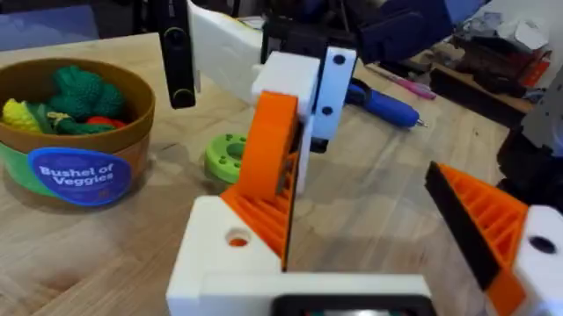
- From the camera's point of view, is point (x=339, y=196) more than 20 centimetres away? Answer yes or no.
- yes
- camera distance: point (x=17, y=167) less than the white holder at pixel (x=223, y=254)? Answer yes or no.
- no
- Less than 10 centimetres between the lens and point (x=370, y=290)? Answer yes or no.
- yes
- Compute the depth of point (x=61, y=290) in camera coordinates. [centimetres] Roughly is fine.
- Depth: 25 centimetres.
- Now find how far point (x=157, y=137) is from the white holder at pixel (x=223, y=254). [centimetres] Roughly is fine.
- I'd say 36 centimetres.
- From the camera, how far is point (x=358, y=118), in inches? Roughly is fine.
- I'd say 25 inches.
